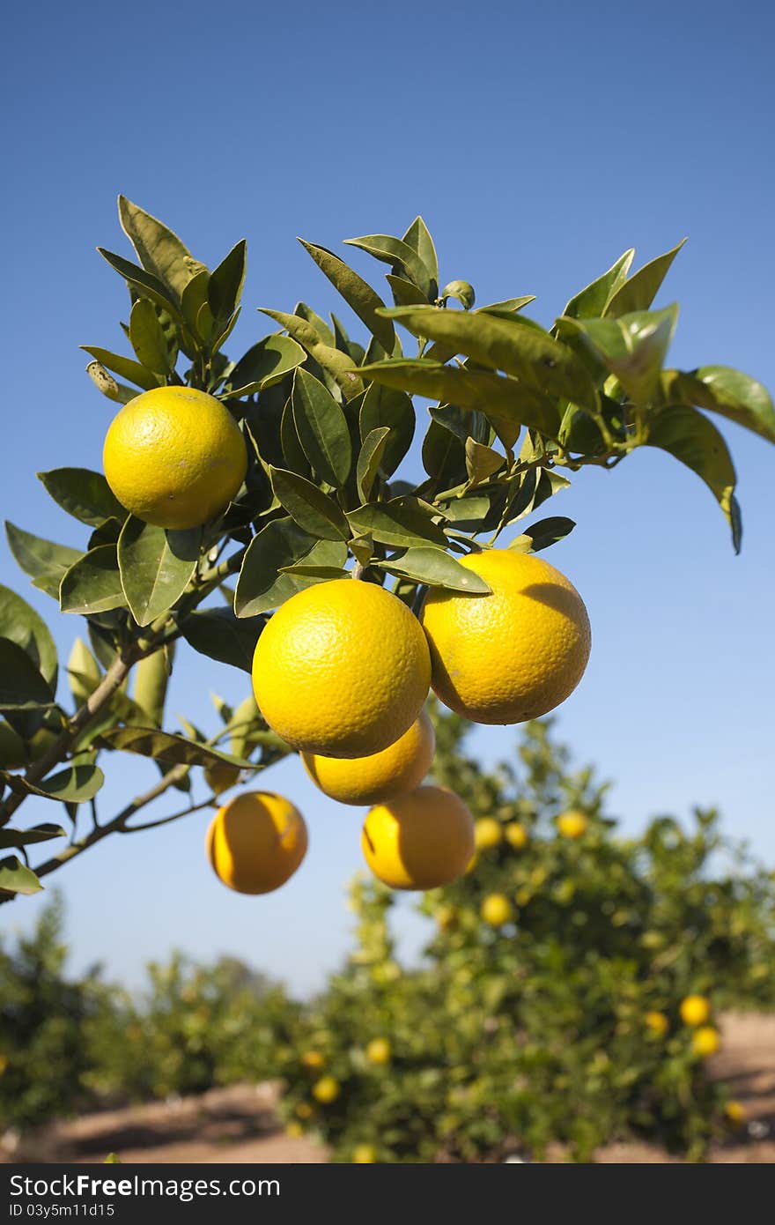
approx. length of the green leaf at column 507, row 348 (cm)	8.1
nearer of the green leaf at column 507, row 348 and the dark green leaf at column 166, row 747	green leaf
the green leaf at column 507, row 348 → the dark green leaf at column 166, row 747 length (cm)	32.5
